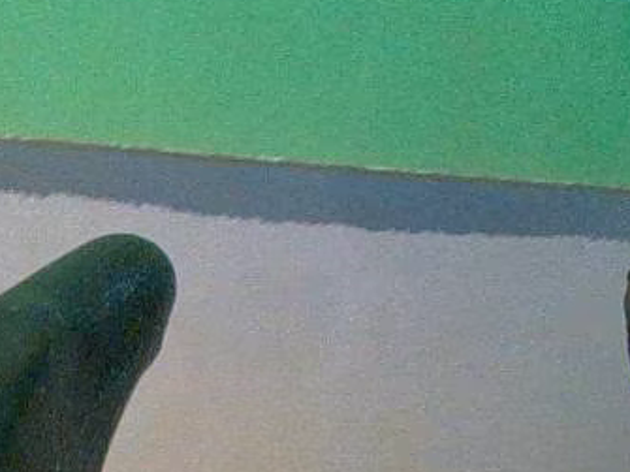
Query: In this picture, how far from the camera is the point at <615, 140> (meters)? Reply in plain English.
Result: Along the camera's viewing axis, the point at <615, 140> is 0.339 m out.
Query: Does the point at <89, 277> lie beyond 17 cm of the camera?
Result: no
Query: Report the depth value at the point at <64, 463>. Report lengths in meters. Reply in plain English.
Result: The camera sees the point at <64, 463> at a depth of 0.075 m.
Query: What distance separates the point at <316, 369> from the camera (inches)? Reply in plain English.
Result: The point at <316, 369> sits 16.7 in from the camera.
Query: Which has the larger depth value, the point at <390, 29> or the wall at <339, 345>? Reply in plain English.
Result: For the point at <390, 29> versus the wall at <339, 345>, the deeper object is the wall at <339, 345>.
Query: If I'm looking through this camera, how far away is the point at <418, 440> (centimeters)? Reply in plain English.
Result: The point at <418, 440> appears at a camera distance of 47.2 cm.
